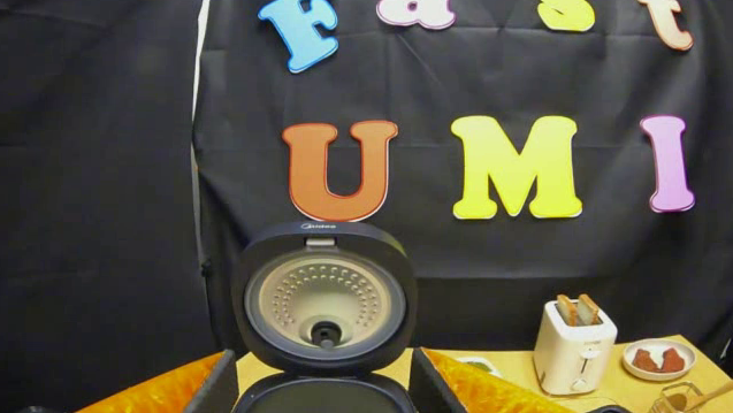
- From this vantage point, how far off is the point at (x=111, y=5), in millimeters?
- Its depth is about 645 mm.
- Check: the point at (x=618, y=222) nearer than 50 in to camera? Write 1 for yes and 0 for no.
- 1
